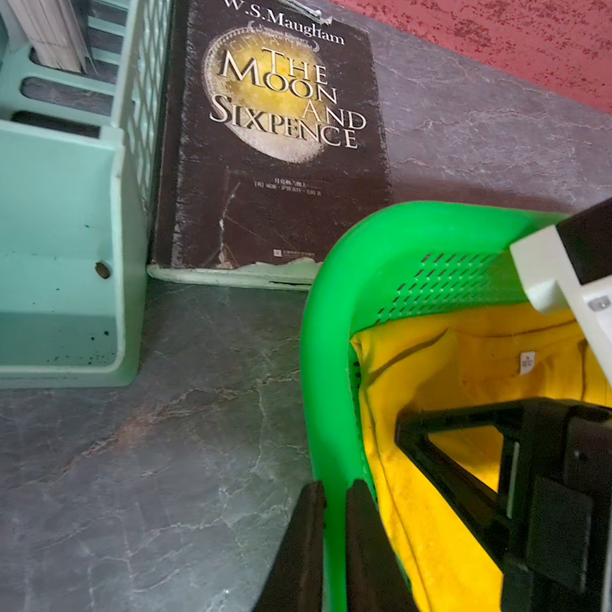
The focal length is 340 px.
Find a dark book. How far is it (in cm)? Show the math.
Pixel: (275, 167)
Edges: (164, 134), (386, 156)
Apparent size = √((386 − 164)² + (156 − 134)²) = 223 px
Physical size ≈ 14.9 cm
Depth = focal length × physical size ÷ apparent size = 340 × 14.9 ÷ 223 = 22.7 cm
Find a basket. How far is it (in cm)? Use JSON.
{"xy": [425, 260], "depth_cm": 15.1}
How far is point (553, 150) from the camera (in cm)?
39.5
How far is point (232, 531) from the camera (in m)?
0.17
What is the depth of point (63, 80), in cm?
20.1
